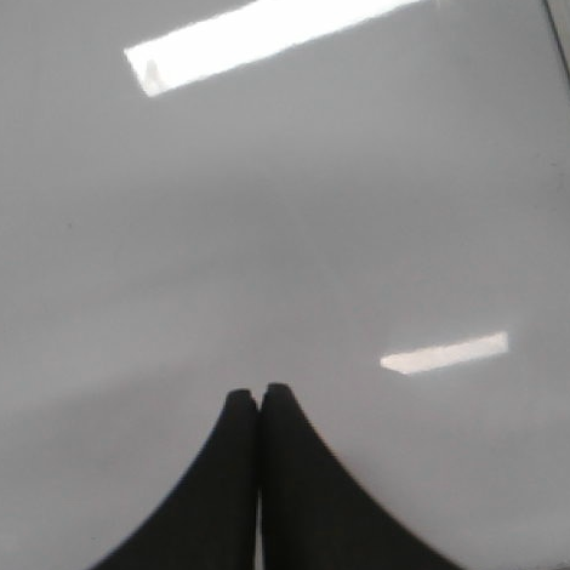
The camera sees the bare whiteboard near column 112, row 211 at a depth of 19.6 centimetres.
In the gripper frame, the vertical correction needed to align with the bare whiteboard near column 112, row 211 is 2.0 centimetres up.
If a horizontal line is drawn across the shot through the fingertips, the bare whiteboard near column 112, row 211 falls above it.
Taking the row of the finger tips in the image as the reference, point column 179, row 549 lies below it.
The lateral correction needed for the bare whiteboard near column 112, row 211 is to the left.
